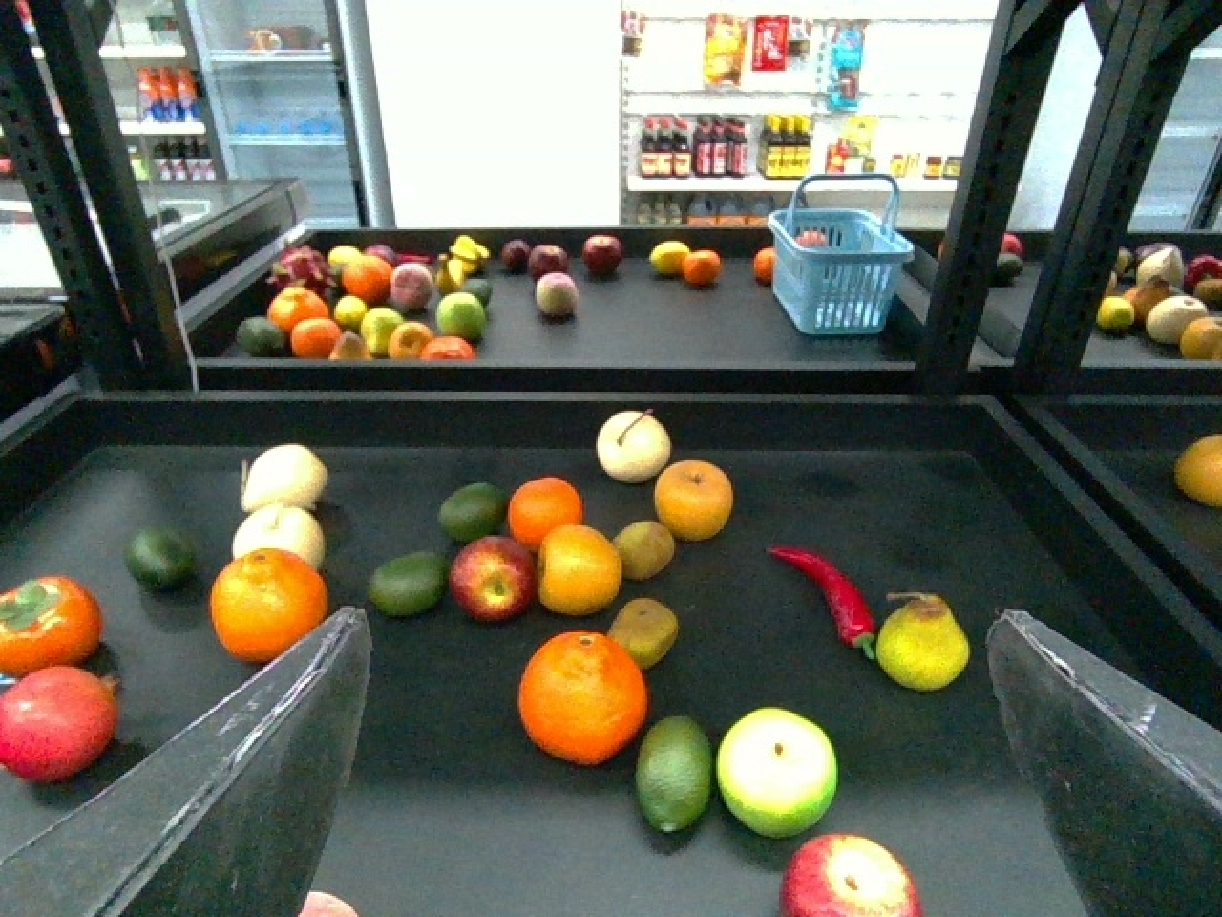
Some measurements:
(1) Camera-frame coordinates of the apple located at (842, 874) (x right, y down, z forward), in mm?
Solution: (144, 254, 471)
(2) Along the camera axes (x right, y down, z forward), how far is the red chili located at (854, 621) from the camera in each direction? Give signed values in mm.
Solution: (224, 142, 700)
